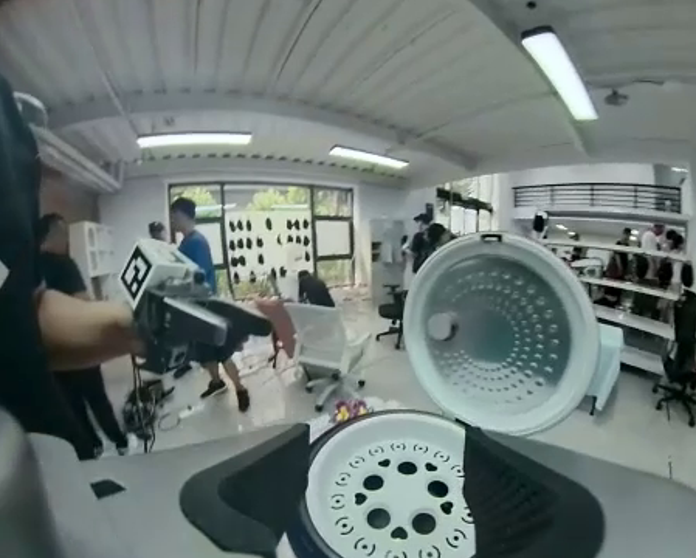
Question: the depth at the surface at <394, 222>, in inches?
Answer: 194.3in

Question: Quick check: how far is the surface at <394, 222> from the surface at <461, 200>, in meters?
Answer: 1.915m

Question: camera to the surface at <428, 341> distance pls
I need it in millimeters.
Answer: 342mm

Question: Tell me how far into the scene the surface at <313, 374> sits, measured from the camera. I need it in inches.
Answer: 84.0in

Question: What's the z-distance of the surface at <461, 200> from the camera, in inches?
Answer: 206.7in

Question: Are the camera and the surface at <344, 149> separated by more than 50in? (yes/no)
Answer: yes

